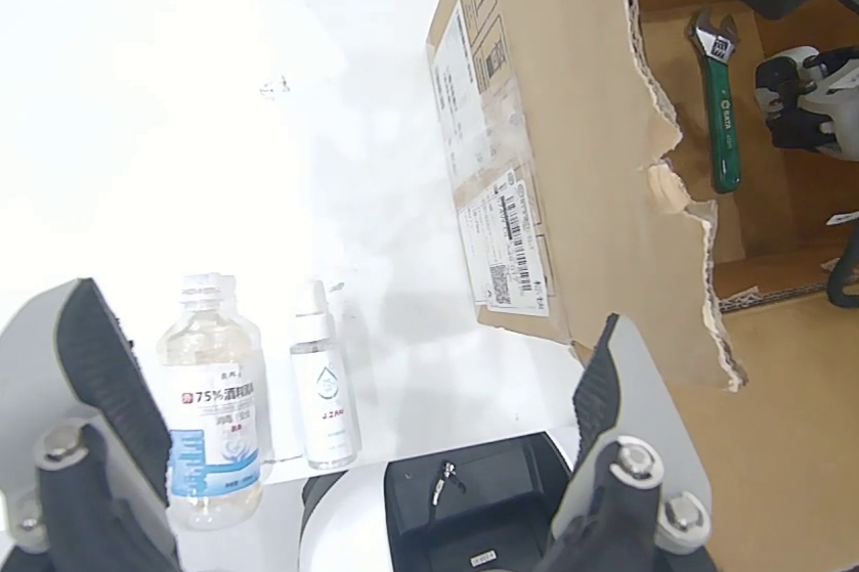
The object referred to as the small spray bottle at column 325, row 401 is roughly 14.6 cm long.
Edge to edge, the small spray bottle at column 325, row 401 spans 3.8 cm.
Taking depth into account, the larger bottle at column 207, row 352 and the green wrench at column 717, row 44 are 46.1 cm apart.
